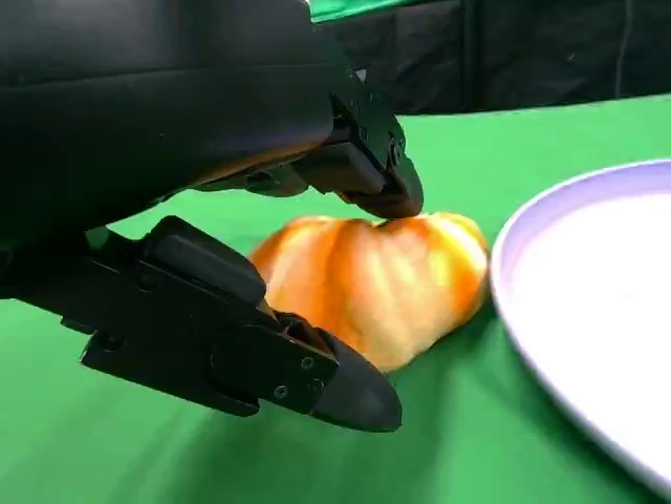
Input: Which is the far one, the point at 127,454 or the point at 607,156?
Output: The point at 607,156
Input: Taking depth into account, what's the distance between the point at 242,98 and the point at 194,439 in inches?
Output: 5.1 inches
Input: The point at 601,482 or the point at 194,439, which one's closer?
Output: The point at 601,482
Input: Is it the point at 242,98 or the point at 274,244 that's closer to the camera?
Output: The point at 242,98
Input: Guess how far the point at 67,448 is from the lens. (in inches)
Output: 6.2 inches
Input: Between the point at 67,448 and the point at 127,454, what's the distance in inches?
Output: 1.1 inches
Input: Find the distance between the point at 607,156 and the point at 274,244. (in inches)
Output: 9.9 inches
